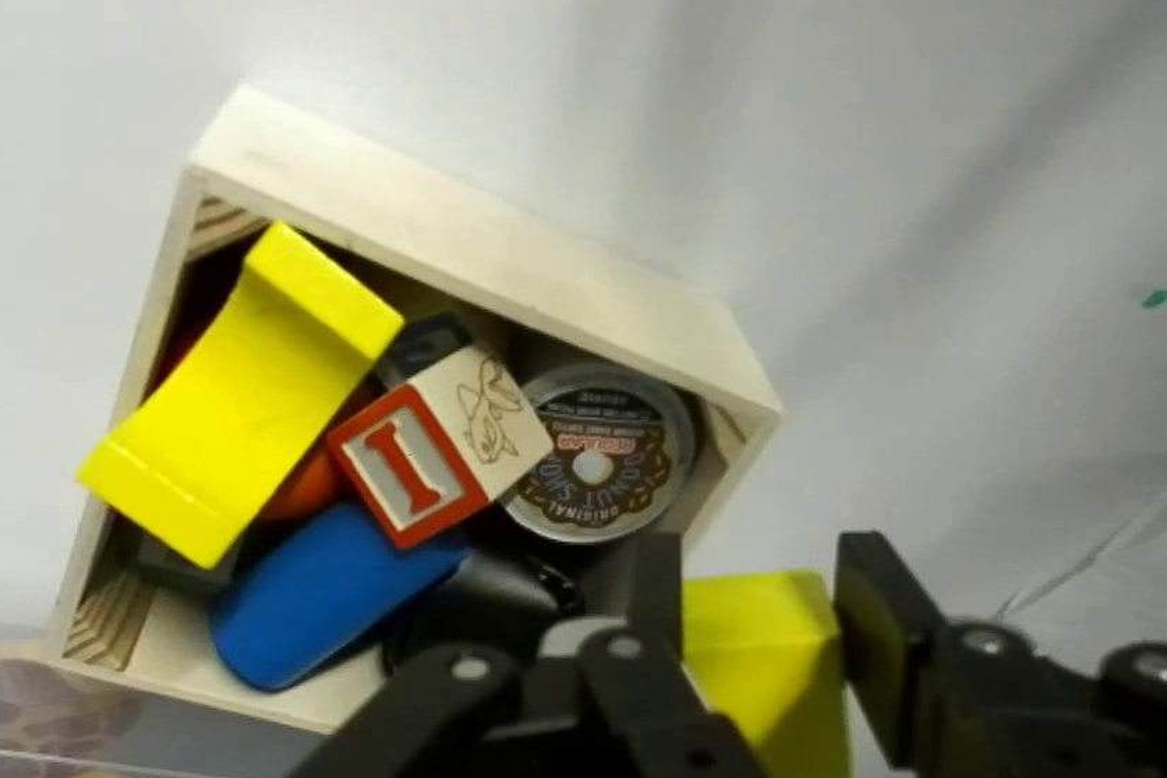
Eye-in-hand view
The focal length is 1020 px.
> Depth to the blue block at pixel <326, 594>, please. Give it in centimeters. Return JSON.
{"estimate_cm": 23.8}
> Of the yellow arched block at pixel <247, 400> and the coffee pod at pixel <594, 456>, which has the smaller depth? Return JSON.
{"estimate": "yellow arched block"}
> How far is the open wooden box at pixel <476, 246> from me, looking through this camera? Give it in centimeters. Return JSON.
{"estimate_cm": 21.9}
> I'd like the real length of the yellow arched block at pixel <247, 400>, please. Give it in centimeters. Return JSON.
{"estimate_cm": 6.2}
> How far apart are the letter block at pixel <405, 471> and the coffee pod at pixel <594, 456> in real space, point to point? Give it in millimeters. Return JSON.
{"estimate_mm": 49}
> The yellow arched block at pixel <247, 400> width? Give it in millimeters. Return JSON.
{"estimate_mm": 30}
